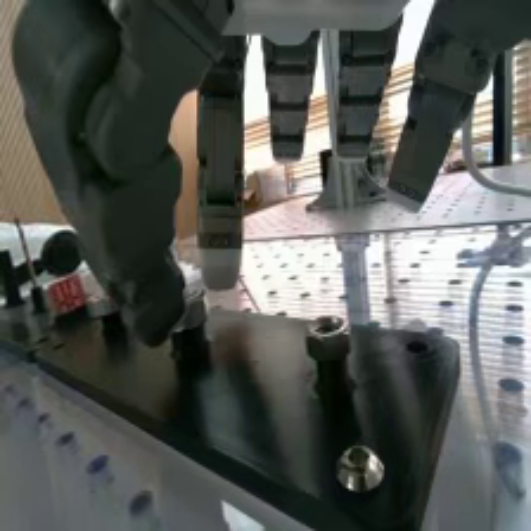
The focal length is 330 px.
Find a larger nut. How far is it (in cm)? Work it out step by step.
Location: (328, 337)
Edges: (324, 316), (330, 358)
Size in the image = √((330 − 324)² + (358 − 316)²) = 42 px
Actual size ≈ 1.2 cm
Distance = focal length × actual size / size in the image = 330 × 1.2 / 42 = 9.4 cm
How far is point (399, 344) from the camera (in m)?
0.11
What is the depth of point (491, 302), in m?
0.14
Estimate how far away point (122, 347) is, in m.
0.16
